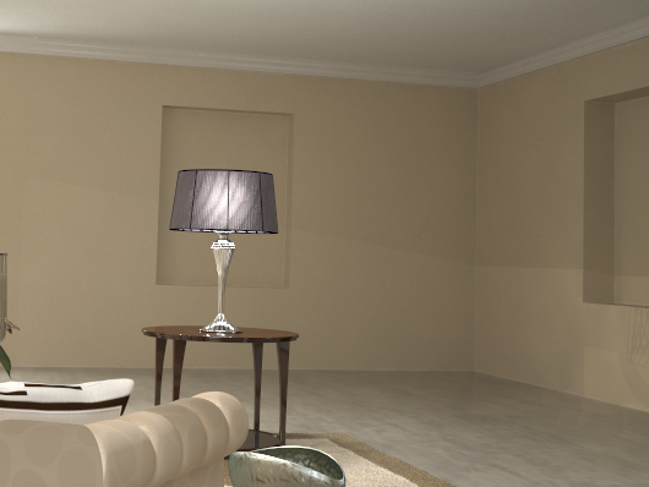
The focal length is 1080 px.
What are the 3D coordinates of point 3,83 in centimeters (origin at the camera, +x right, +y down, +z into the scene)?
(-231, -115, 757)

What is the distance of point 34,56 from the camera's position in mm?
7642

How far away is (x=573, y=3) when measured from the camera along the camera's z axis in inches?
252

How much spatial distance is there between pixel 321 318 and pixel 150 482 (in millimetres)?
6555

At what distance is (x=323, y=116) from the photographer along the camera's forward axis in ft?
27.5

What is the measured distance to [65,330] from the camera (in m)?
7.71

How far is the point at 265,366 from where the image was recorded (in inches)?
323

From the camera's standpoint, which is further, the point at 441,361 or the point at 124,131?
the point at 441,361

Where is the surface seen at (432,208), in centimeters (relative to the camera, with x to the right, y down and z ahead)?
(84, -28, 867)

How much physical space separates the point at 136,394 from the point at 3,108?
2507 millimetres

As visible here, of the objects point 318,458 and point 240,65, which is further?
point 240,65

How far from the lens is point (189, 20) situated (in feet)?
22.9

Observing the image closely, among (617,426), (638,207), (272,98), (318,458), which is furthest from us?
(272,98)

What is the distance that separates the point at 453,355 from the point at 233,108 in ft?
8.53

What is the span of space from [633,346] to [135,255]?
3439mm

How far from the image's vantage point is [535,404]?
22.4 feet

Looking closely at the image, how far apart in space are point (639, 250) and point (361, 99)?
7.96 feet

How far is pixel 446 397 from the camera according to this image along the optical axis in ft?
22.9

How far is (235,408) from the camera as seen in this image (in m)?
2.17

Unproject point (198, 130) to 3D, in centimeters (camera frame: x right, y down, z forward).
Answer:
(-96, -86, 820)

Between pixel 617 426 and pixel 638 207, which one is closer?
pixel 617 426

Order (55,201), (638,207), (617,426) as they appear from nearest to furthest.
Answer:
1. (617,426)
2. (638,207)
3. (55,201)

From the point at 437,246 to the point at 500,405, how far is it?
221cm
